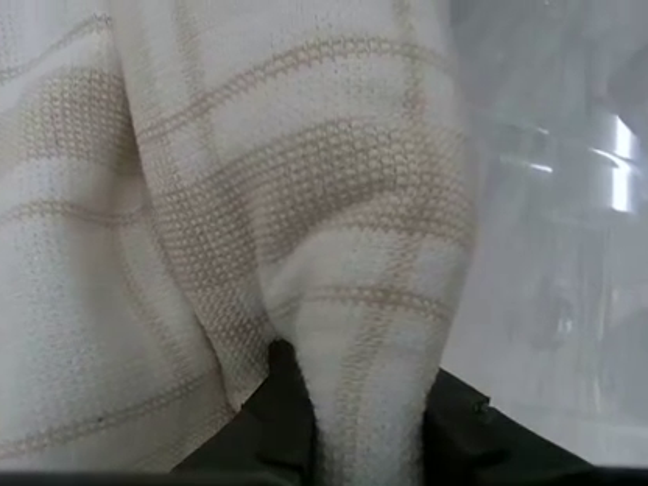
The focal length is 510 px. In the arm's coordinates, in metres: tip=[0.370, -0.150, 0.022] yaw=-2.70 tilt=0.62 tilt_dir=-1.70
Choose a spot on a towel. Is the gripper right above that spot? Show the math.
Towel: pixel (365, 413)
Where the gripper would land: (302, 373)
Offset right in the picture ≈ -0.012 m (measured in the arm's xy plane; from this camera angle, the point appears right of the landing spot)
Offset up in the picture ≈ -0.005 m
Picture right, in the arm's axes = (cos(yaw), sin(yaw)) = (cos(-2.70), sin(-2.70)) = (-0.904, -0.427)
Picture up, in the arm's axes = (-sin(yaw), cos(yaw)) = (0.427, -0.904)
Move = offset right * picture right + offset up * picture up = -0.012 * (-0.904, -0.427) + (-0.005) * (0.427, -0.904) = (0.009, 0.010) m
Goal = tip + move = (0.370, -0.150) + (0.009, 0.010) = (0.379, -0.140) m
Distance to move = sqrt(0.009^2 + 0.010^2) = 0.013 m
Lined up (within 0.02 m)? 0.013 < 0.02, so yes
